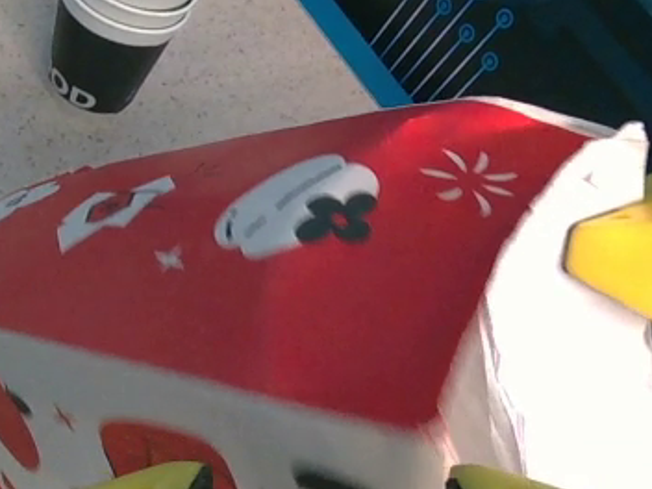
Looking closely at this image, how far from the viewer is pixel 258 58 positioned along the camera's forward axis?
0.67 metres

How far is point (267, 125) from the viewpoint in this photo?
24.89 inches

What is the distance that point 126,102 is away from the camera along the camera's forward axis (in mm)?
545

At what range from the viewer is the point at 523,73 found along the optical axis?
0.68 meters

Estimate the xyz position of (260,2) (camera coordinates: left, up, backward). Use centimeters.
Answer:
(6.6, 24.2, -71.8)

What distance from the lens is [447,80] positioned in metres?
0.74

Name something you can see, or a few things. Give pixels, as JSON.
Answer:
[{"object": "red-and-white paper bag", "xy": [280, 256]}]

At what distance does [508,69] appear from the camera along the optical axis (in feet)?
2.26

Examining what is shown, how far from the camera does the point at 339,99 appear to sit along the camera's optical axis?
2.294 feet

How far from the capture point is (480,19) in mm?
690
